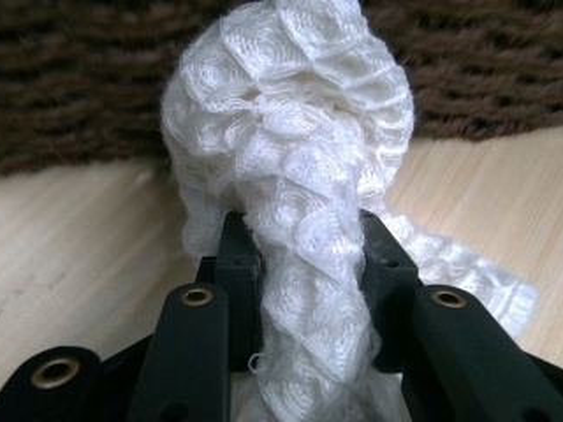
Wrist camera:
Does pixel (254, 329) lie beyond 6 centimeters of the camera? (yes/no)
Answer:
Yes.
